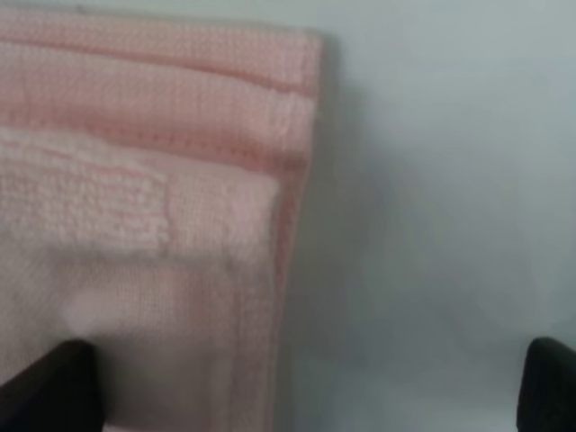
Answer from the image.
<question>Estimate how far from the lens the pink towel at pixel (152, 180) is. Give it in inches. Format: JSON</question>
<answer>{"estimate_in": 3.5}</answer>
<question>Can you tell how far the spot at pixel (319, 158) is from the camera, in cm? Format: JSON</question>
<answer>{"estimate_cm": 10.4}</answer>
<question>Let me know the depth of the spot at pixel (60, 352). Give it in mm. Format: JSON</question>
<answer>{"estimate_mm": 105}</answer>
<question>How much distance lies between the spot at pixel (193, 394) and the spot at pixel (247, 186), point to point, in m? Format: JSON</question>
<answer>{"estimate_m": 0.044}</answer>
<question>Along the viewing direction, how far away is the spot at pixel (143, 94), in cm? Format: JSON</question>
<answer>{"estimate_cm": 9.7}</answer>
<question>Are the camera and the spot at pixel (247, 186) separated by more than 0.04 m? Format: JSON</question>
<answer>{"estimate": true}</answer>
